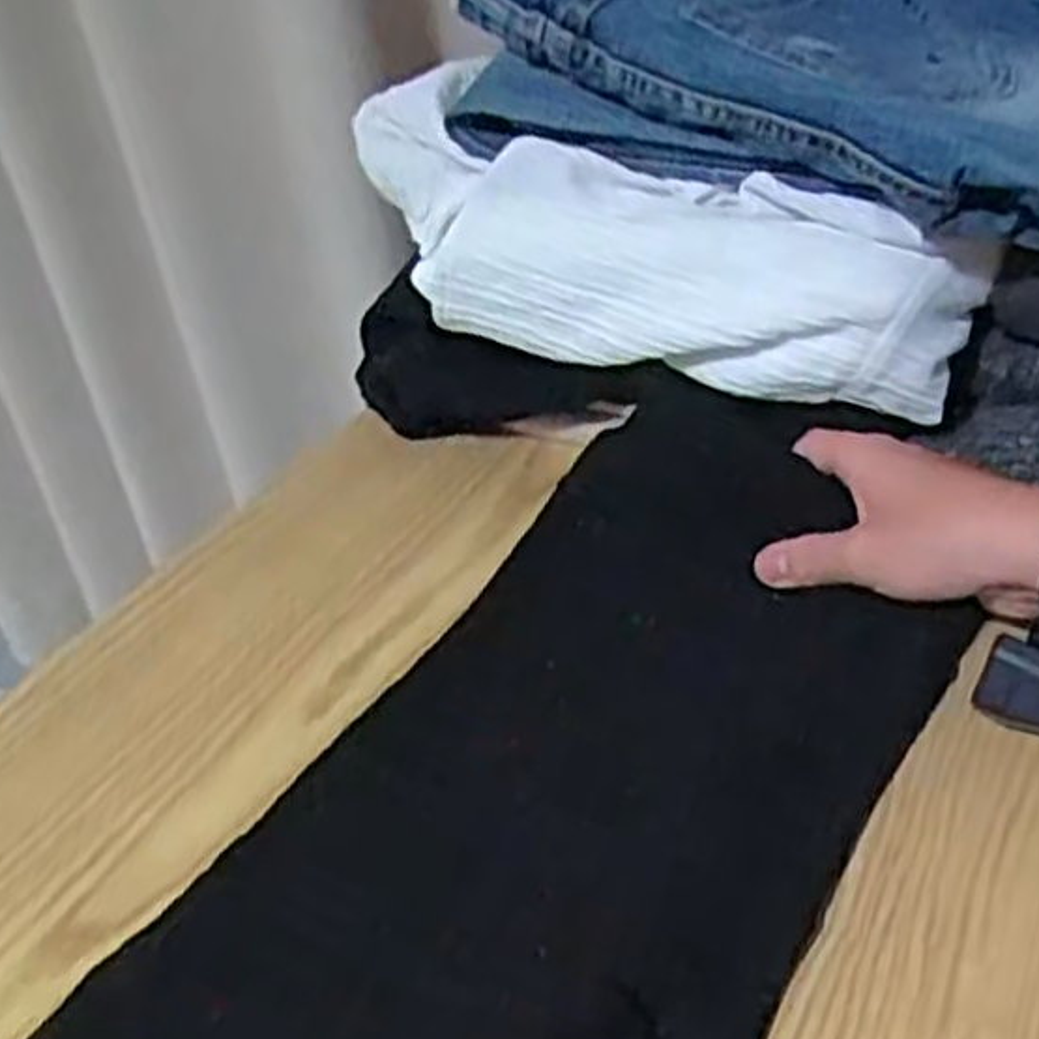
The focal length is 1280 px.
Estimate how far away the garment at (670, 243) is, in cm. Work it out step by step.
Endpoints: (353, 119), (967, 339)
Actual span: about 31.5 cm
Apparent span = sqrt((967 - 353)^2 + (339 - 119)^2) = 652 px
Distance from the camera = focal length * actual span / apparent span = 1280 * 31.5 / 652 = 61.8 cm
